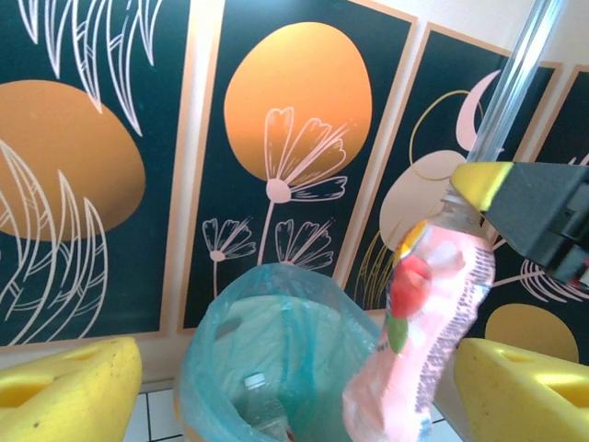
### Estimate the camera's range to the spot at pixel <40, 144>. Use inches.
18.7 in

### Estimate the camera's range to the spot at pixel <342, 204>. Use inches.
28.1 in

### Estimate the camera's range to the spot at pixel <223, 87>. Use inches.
20.9 in

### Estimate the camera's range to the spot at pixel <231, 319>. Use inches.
20.3 in

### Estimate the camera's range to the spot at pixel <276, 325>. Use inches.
22.2 in

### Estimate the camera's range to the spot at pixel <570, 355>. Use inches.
25.2 in

